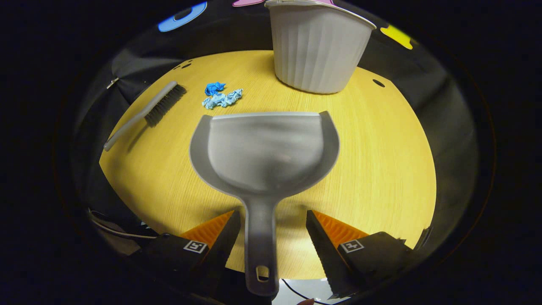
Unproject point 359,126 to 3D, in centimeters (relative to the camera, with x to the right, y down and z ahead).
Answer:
(16.1, -6.1, 20.5)

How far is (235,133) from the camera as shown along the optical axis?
20.0 cm

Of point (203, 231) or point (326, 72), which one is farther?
point (326, 72)

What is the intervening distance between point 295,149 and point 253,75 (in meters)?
0.27

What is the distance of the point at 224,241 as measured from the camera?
3.39 inches

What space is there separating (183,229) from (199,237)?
0.10m

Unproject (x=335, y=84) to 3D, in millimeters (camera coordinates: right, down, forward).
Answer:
(128, -161, 211)

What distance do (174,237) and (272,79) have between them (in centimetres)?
36.2

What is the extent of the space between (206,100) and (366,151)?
1.050 feet

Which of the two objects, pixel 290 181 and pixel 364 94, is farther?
pixel 364 94

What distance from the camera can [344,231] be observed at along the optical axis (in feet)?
0.28

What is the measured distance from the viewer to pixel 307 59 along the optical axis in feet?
0.55

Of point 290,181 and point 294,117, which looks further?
point 294,117

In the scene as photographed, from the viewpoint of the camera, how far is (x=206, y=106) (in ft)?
0.78

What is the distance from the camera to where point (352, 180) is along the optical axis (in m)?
0.16

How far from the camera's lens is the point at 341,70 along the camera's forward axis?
0.17 metres

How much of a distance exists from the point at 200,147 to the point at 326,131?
7.22 inches

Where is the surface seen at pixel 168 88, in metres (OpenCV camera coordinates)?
(-0.249, -0.185, 0.212)

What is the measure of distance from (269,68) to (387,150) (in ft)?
1.24

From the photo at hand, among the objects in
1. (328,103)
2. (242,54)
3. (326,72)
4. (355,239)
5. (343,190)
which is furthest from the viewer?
(242,54)

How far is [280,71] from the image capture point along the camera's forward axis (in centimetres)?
23.7

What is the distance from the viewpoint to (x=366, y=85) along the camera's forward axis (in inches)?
11.07

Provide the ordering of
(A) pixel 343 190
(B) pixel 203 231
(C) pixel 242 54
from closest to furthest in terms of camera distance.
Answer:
(B) pixel 203 231 < (A) pixel 343 190 < (C) pixel 242 54
